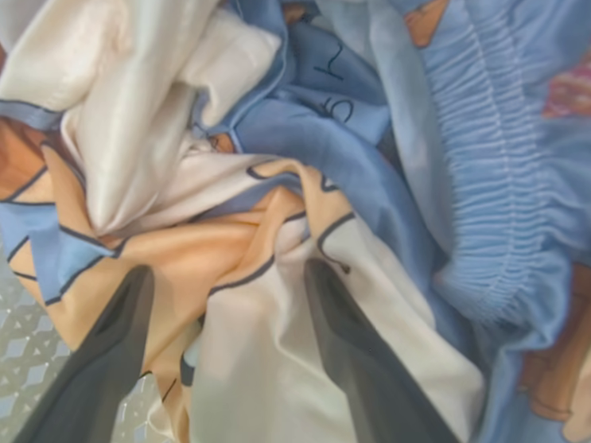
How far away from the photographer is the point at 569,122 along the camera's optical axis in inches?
3.09

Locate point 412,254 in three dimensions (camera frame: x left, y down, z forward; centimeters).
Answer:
(-2.6, 0.8, 9.5)

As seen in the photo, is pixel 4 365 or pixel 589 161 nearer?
pixel 589 161

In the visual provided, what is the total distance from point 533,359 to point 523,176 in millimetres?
44

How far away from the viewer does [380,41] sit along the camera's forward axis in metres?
0.083

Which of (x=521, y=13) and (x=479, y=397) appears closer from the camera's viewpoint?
(x=521, y=13)

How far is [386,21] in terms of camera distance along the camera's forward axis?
0.080m

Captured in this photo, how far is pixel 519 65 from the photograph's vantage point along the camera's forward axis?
3.01 inches

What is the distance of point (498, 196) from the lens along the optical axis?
8.4 centimetres

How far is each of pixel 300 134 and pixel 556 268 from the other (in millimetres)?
59

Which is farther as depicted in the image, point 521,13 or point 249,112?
point 249,112

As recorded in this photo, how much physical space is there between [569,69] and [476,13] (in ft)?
0.062

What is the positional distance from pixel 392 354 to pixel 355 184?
38mm

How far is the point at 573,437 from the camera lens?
0.097 meters

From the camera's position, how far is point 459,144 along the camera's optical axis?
0.281ft

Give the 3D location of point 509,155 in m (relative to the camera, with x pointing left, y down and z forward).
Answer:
(-0.041, -0.013, 0.083)

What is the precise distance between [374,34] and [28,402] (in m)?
0.138

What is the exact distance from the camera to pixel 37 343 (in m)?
0.115

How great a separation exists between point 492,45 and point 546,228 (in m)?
0.036

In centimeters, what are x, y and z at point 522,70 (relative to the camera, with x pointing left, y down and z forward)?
(-4.0, -2.7, 7.7)

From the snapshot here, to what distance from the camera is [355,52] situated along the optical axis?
0.293 ft
